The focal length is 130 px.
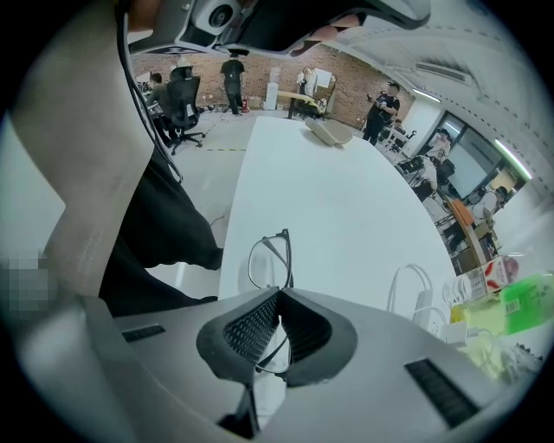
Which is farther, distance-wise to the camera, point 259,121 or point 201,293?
point 201,293

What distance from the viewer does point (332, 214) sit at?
0.717 feet

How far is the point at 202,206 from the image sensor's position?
1.086 meters

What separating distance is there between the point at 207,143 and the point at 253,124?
3.985 ft

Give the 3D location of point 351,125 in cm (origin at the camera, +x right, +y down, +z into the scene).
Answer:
(254.4, -352.5, 366.6)

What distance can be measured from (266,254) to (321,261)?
74 mm

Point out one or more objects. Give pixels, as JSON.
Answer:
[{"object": "glasses", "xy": [286, 255]}]

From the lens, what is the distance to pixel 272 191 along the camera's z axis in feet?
0.741

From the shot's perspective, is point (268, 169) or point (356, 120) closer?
point (268, 169)

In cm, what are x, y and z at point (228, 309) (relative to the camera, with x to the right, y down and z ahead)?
(-3.0, 4.9, 6.6)

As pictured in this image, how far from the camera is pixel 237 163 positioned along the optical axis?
4.895ft

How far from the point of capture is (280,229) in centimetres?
18.6

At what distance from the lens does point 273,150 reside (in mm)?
311

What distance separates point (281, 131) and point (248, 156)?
207 mm

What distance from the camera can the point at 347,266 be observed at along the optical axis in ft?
0.553

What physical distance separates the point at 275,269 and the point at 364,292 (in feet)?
0.419

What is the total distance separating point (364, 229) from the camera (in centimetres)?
21.1

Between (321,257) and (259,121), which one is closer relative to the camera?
(321,257)
